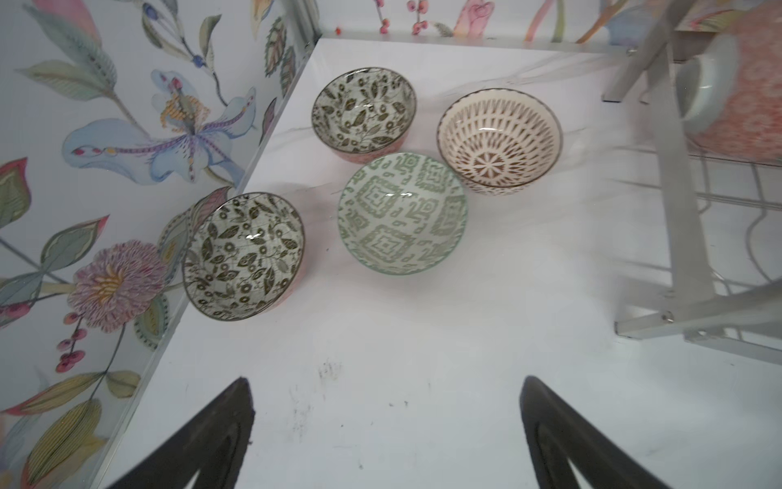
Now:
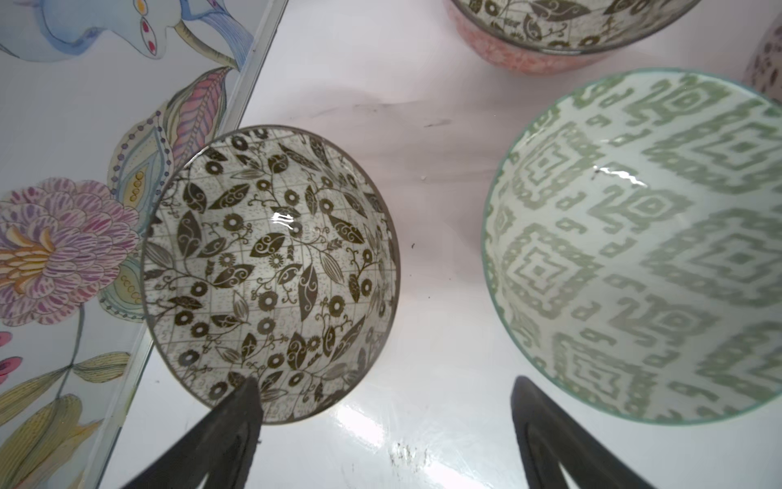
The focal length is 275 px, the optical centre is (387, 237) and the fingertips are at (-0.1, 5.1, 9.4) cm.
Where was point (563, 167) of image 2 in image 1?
[388, 197]
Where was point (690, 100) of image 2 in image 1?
[411, 161]
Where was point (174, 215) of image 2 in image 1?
[202, 238]
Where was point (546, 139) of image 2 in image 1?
[367, 183]
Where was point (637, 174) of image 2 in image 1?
[419, 195]
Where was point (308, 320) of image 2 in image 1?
[268, 294]
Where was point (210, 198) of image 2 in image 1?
[219, 231]
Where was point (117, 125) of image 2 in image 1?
[168, 214]
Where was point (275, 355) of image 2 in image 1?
[248, 309]
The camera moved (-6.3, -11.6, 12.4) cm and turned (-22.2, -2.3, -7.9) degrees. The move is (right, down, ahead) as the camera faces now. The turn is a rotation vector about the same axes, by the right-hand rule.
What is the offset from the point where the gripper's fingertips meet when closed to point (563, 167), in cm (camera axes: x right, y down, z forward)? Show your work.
Same point in image 1: (388, 197)
Lens distortion: small
Corrected for the turn = (388, 197) rotated by (22.2, 2.3, 7.9) degrees = (415, 77)
Shift in x = 415 - 563 = -148 px
Pixels from centre = 415 - 387 = 28 px
Depth = (focal length · move right - pixels from centre · move ahead) / shift = (275 · (-6.3) - 28 · 12.4) / (-148) = (-1732.5 - 347.2) / (-148) = -2079.7 / (-148) = 14.1 cm
Right of the camera ≈ 9.0 cm
Down from the camera ≈ -3.3 cm
Offset = (right, down, depth) - fingertips = (9.0, -3.3, 14.1) - (-0.1, 5.1, 9.4) = (9.1, -8.4, 4.7) cm
Would the fingertips close on that exact spot? no
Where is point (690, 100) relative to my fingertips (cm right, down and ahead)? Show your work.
Same point in image 1: (411, 161)
Lens distortion: small
Corrected for the turn = (411, 161) rotated by (22.2, 2.3, 7.9) degrees = (450, 31)
Shift in x = 450 - 690 = -240 px
Pixels from centre = 450 - 387 = 63 px
Depth = (focal length · move right - pixels from centre · move ahead) / shift = (275 · (-6.3) - 63 · 12.4) / (-240) = (-1732.5 - 781.2) / (-240) = -2513.7 / (-240) = 10.5 cm
Right of the camera ≈ 11.6 cm
Down from the camera ≈ -4.9 cm
Offset = (right, down, depth) - fingertips = (11.6, -4.9, 10.5) - (-0.1, 5.1, 9.4) = (11.7, -10.0, 1.1) cm
Would the fingertips close on that exact spot? no
